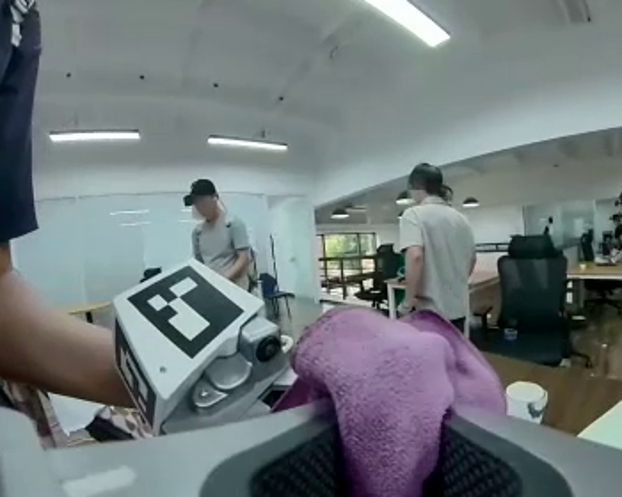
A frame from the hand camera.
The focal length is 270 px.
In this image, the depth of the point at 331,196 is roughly 5.48 m.
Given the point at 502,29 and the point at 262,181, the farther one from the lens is the point at 262,181.
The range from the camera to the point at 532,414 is 0.31 m.
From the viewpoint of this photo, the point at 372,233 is 6.07 m away.
